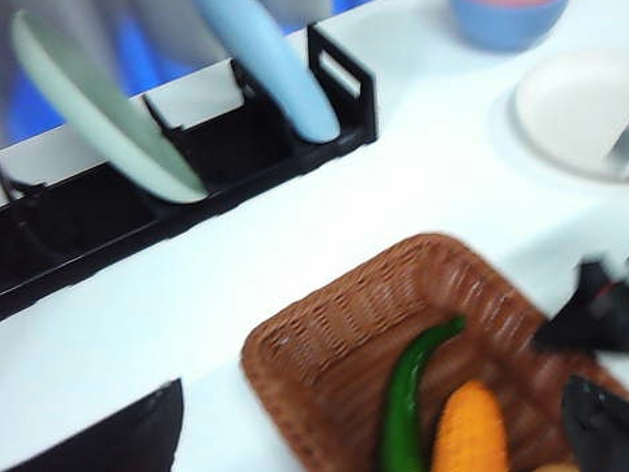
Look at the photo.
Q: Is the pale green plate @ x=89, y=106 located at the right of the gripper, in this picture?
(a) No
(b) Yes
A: (a)
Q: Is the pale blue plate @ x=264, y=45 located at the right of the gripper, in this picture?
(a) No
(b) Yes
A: (a)
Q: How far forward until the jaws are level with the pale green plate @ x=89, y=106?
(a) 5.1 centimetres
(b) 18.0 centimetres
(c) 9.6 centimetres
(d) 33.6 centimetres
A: (d)
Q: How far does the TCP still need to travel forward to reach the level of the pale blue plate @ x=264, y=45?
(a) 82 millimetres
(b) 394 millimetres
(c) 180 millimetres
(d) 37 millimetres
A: (b)
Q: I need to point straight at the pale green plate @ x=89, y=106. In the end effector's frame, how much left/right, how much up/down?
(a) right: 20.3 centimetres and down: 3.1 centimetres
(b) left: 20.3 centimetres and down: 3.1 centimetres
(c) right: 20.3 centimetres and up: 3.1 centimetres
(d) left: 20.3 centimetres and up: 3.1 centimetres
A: (d)
